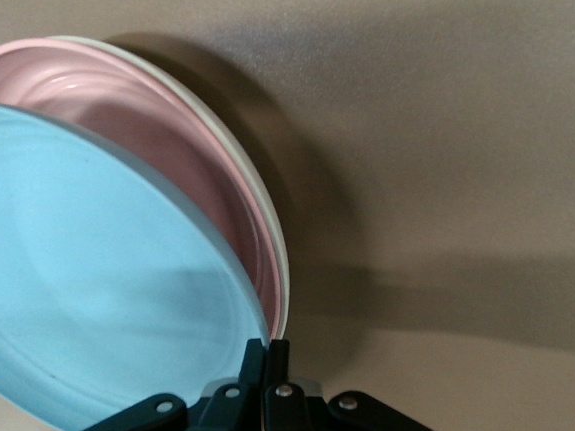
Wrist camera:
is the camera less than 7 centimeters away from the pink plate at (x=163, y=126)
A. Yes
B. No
B
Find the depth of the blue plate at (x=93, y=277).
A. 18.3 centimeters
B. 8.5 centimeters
A
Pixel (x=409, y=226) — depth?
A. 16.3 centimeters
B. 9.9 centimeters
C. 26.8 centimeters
A
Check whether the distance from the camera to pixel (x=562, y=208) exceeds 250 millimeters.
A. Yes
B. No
B
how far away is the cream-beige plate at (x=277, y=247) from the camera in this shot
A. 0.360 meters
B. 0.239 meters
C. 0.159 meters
C
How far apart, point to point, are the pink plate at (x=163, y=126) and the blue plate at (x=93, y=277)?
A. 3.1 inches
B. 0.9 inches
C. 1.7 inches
A
